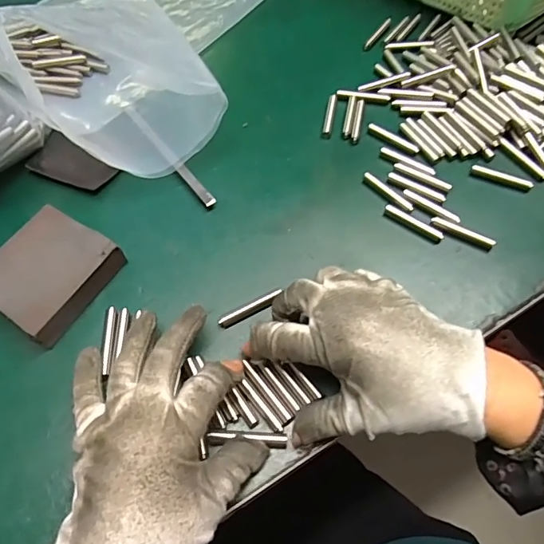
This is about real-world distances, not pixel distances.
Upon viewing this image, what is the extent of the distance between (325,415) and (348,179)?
202mm

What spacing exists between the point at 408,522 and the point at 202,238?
375 mm

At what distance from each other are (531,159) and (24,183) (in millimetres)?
423

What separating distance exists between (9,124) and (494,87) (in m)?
0.409

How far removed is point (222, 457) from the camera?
0.258 meters

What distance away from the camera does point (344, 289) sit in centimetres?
27.9

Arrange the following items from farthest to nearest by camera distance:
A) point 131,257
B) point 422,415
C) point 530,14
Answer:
point 530,14, point 131,257, point 422,415

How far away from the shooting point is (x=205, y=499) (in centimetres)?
23.9

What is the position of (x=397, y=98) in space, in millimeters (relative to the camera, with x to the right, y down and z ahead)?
(115, -159, 426)

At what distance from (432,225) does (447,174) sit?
6.1 centimetres

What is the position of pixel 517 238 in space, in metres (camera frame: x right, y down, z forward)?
(0.188, -0.025, 0.357)

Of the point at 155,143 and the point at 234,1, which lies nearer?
the point at 155,143

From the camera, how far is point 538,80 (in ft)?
1.363

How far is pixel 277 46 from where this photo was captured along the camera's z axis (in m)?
0.480

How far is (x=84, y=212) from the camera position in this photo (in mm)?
375

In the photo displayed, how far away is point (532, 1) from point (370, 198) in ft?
0.856

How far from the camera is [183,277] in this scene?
13.58 inches

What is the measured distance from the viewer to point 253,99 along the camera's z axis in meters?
0.437

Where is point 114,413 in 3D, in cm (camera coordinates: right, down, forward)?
(-8.8, 7.9, 25.9)

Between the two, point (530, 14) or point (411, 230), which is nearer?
point (411, 230)

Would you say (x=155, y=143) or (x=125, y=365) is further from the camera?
(x=155, y=143)

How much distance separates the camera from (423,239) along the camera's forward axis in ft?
1.166

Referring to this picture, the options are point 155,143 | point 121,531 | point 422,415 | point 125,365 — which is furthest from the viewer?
point 155,143
